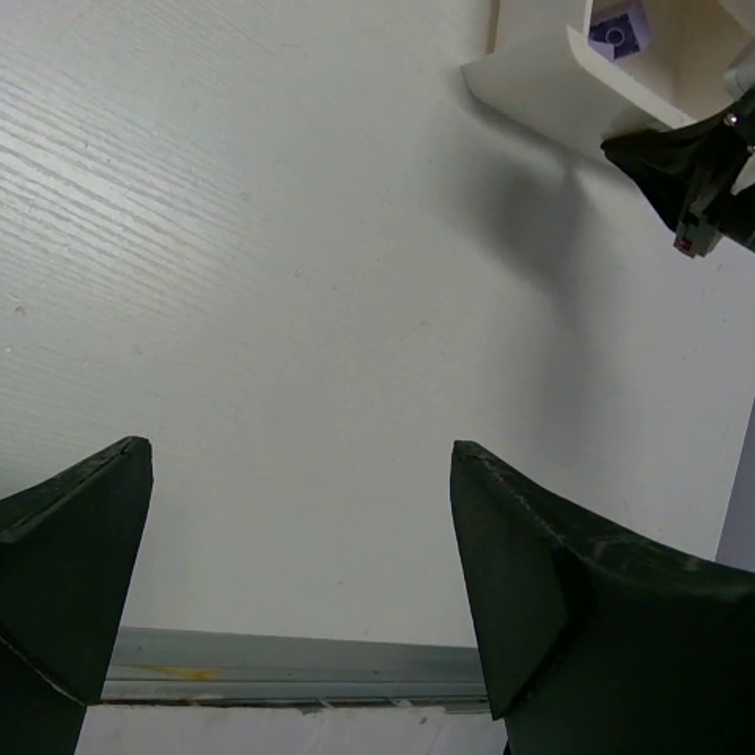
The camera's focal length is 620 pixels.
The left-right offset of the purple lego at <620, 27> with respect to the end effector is 0.215 m to the right.
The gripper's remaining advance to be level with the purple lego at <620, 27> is 0.388 m.
